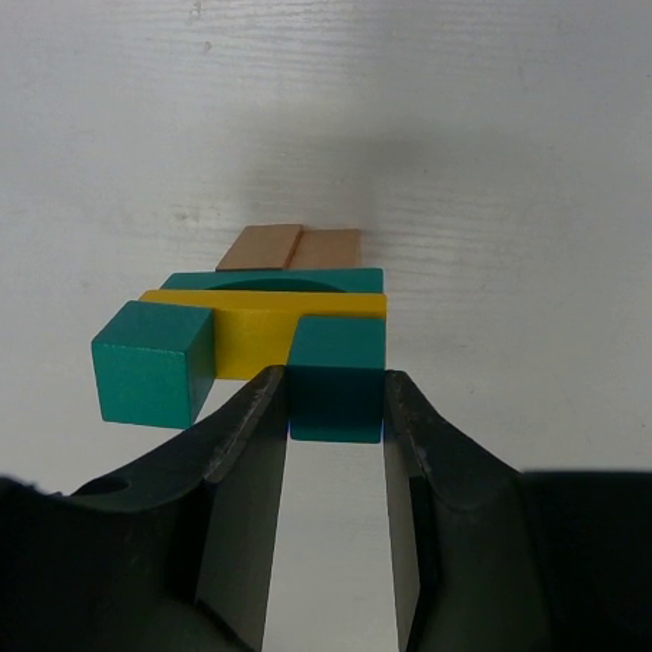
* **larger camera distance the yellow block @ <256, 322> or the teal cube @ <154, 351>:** yellow block
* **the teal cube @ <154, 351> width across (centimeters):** 3.2
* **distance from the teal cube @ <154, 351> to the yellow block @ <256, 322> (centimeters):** 3.2
